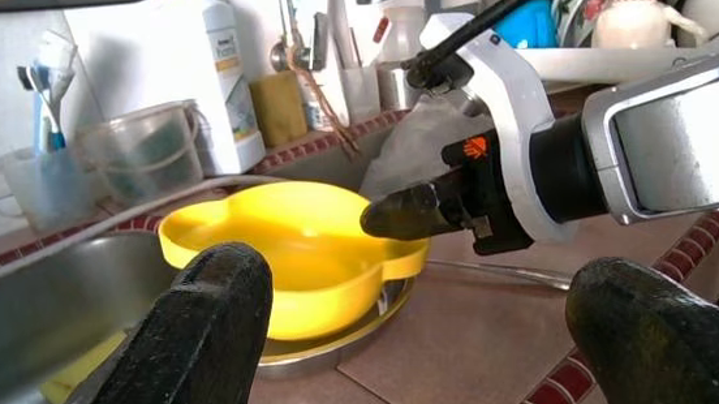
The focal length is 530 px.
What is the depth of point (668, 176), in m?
0.201
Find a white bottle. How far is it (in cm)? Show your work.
Pixel: (201, 41)
Edges: (163, 80), (241, 62)
Size in the image = sqrt((241 - 163)^2 + (80 - 62)^2) = 80 px
True size ≈ 9.0 cm
Depth = focal length * true size / size in the image = 530 * 9.0 / 80 = 59.6 cm
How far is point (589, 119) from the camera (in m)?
0.216
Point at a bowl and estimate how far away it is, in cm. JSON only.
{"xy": [331, 269], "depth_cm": 32.7}
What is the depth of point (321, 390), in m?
0.272
